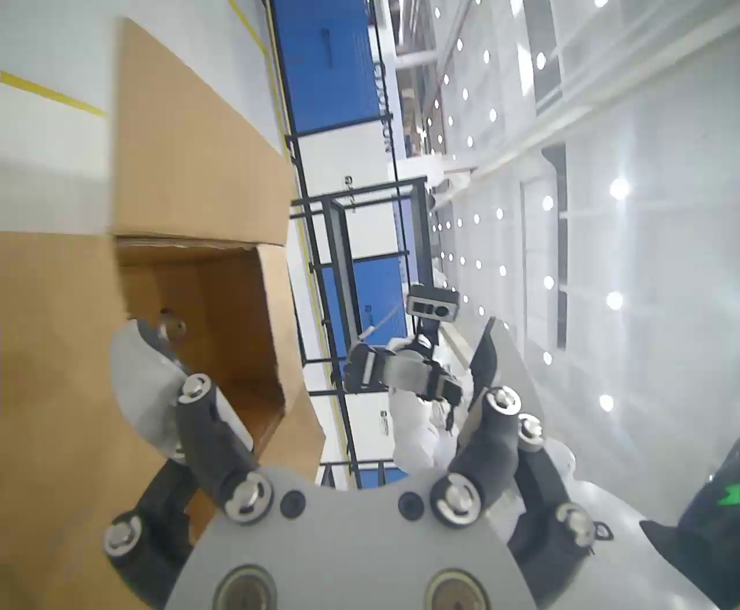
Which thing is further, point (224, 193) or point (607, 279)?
point (607, 279)

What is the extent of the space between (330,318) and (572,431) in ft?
14.504

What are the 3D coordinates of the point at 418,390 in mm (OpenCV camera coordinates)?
(78, 97, 333)

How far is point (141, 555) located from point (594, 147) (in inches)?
210.39

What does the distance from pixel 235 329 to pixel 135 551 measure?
0.365 m

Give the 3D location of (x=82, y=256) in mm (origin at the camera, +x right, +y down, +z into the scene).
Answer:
(-136, -27, 130)

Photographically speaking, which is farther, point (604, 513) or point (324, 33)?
point (324, 33)

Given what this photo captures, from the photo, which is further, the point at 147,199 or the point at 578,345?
the point at 578,345

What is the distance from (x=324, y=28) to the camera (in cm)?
251.8

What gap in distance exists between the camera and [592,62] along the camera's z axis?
9.591 feet

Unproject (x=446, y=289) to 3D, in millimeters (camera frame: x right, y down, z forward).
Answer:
(121, -26, 359)

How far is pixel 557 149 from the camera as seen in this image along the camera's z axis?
3934mm

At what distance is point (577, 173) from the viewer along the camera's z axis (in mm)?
3824

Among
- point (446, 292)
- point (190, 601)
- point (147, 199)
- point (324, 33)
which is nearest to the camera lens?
point (190, 601)

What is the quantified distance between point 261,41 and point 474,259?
5.150 meters

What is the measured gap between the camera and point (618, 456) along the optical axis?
12.235 feet

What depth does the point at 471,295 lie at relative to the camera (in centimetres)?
618.5

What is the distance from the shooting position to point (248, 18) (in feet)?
7.062

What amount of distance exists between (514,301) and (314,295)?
3.952 meters

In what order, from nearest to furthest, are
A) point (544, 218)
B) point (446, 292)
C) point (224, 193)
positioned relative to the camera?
point (224, 193) → point (446, 292) → point (544, 218)

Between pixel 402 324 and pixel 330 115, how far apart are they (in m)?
2.303

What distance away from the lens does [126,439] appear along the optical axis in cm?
14.5

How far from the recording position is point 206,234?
0.222 m
